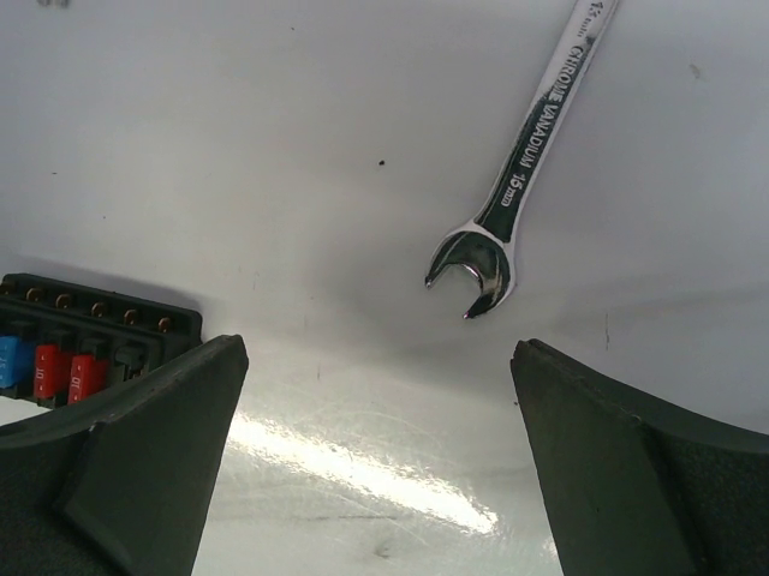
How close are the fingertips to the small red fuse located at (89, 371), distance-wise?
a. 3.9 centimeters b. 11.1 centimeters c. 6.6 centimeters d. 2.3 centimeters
b.
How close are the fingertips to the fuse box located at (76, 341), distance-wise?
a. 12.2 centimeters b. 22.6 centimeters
a.
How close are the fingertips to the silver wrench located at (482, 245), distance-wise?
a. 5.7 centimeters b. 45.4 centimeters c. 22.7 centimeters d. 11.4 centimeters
a.
